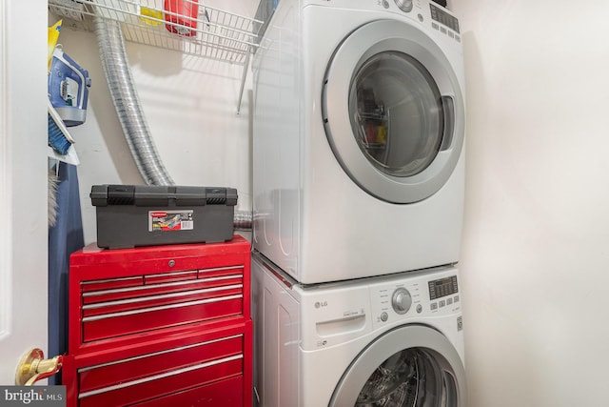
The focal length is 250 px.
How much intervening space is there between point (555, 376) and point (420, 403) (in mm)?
449

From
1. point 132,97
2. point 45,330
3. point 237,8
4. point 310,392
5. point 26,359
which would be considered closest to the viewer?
point 26,359

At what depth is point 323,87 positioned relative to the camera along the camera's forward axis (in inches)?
27.5

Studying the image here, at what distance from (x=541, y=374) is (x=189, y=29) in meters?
1.80

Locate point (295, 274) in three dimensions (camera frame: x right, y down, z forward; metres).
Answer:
(-0.03, 0.21, 0.75)

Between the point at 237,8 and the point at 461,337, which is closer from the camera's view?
the point at 461,337

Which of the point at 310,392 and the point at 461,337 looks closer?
the point at 310,392

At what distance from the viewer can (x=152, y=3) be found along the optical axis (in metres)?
1.21

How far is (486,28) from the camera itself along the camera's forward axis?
3.36ft

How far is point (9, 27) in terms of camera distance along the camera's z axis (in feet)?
1.42

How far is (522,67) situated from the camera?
91cm

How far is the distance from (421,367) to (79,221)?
1461 mm

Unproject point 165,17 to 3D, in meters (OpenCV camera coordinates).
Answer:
(-0.57, -0.76, 1.05)

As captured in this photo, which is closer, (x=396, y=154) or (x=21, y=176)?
(x=21, y=176)

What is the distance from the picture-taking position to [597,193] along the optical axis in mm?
754

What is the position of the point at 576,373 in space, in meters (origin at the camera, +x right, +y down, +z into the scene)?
(0.85, 0.53, 0.79)

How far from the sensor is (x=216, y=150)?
53.0 inches

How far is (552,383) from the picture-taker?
84cm

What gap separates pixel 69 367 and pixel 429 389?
118 cm

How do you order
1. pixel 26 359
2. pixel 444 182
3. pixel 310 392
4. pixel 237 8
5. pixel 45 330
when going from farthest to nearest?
pixel 237 8, pixel 444 182, pixel 310 392, pixel 45 330, pixel 26 359

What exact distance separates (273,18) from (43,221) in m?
0.94

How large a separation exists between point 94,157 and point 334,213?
114cm

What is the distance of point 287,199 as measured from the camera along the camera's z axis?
0.81 m
